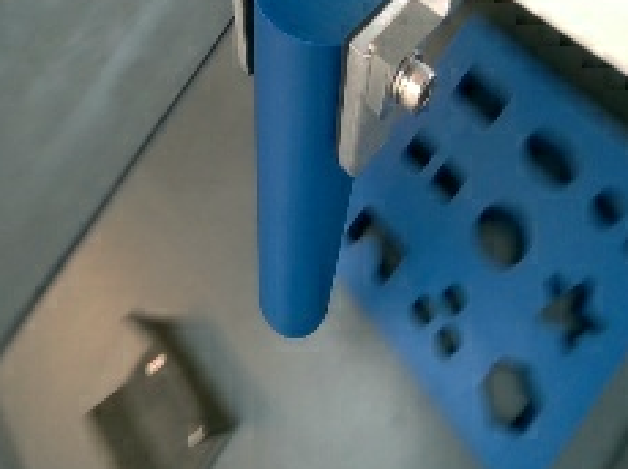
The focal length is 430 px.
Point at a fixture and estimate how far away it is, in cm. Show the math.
Pixel: (159, 415)
Endpoints: (108, 444), (208, 383)
Span in pixels = √((208 - 108)² + (444 - 383)²) = 117 px
Real span ≈ 11.5 cm
Distance from the camera = focal length × real span / span in pixels = 430 × 11.5 / 117 = 42.3 cm
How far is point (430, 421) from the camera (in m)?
0.39
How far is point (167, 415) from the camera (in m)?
0.45
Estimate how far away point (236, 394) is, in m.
0.44
